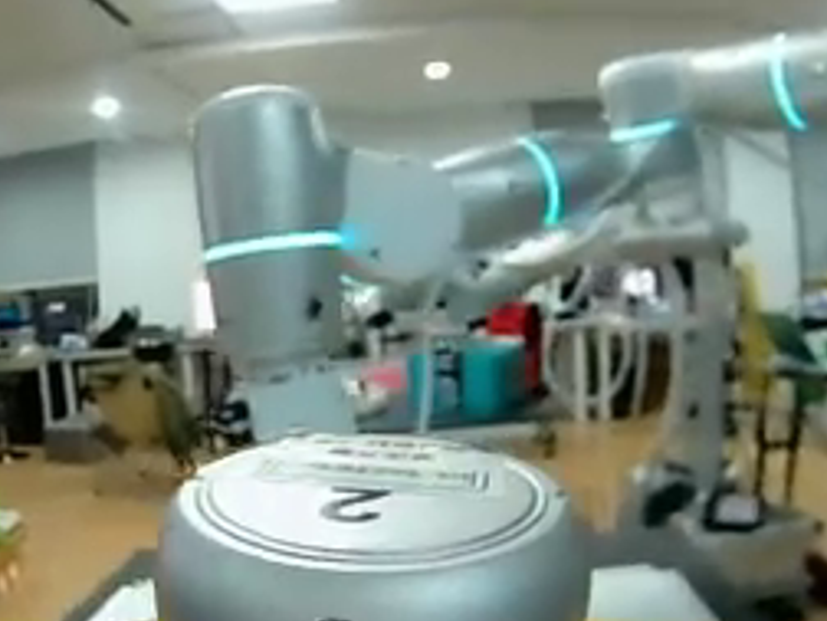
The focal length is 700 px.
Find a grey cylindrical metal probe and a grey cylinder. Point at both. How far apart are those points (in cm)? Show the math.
Grey cylindrical metal probe: pixel (372, 599), depth ≈ 6.2 cm
Grey cylinder: pixel (270, 172), depth ≈ 45.6 cm
Gap across the image ≈ 15.0 cm
Depth gap = 45.6 − 6.2 = 39.4 cm
Total distance = √(gap across the image² + depth gap²) = √(15.0² + 39.4²) = 42.2 cm
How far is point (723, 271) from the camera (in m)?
2.128
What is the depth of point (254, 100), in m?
0.456
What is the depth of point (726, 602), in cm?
56.9
